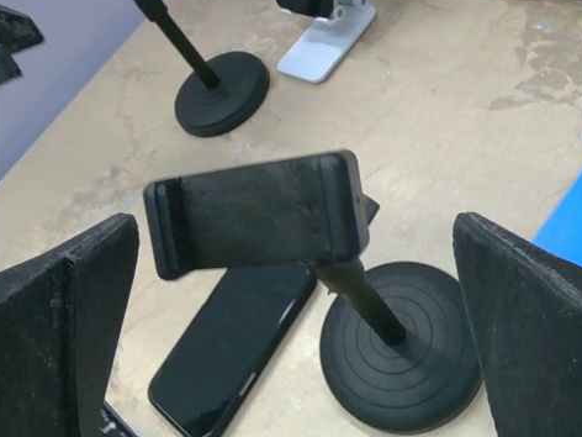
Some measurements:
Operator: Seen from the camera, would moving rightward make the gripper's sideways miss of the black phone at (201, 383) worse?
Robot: yes
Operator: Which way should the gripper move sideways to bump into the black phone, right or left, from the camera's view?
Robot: left
